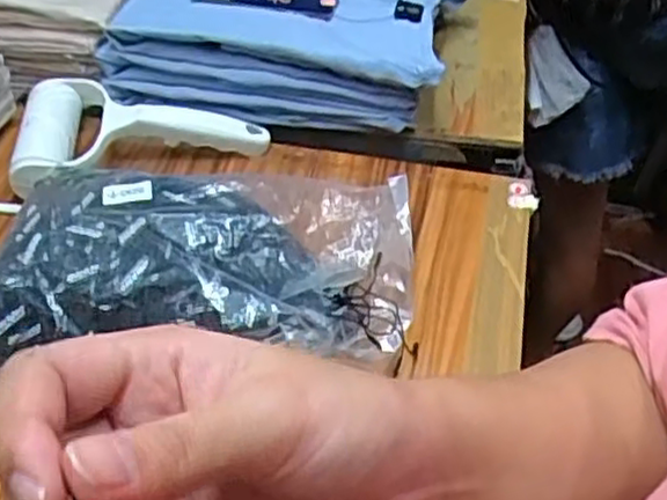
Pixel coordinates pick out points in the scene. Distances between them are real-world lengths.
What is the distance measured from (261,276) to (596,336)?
0.205m

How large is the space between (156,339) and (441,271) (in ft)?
1.254

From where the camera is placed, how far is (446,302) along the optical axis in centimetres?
54.5

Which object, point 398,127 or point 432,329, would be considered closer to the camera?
point 432,329

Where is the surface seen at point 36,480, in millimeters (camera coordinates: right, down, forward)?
(-59, 46, 159)

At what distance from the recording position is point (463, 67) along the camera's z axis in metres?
0.747

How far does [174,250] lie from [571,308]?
3.439ft

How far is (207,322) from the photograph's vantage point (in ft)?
1.522

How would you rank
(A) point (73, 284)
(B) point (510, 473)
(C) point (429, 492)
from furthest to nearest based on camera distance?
(A) point (73, 284), (B) point (510, 473), (C) point (429, 492)

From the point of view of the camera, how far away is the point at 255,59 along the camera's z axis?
2.098 ft

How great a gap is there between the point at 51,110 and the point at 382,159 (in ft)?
0.869

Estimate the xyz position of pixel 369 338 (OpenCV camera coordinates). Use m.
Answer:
(0.022, 0.054, 0.484)

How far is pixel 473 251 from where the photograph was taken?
584 millimetres

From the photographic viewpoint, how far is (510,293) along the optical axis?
55.3cm

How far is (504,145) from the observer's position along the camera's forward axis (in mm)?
656

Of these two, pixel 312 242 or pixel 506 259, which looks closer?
pixel 312 242

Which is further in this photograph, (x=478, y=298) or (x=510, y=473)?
(x=478, y=298)

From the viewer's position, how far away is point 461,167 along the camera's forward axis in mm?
673

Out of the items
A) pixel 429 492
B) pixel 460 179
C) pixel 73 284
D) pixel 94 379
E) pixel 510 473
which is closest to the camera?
pixel 94 379

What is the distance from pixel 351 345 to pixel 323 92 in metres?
0.245

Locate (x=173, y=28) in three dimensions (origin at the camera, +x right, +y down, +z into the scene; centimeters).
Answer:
(-12.8, -17.7, 64.3)

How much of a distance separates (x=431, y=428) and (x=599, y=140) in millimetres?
891

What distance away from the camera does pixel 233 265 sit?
0.488 meters
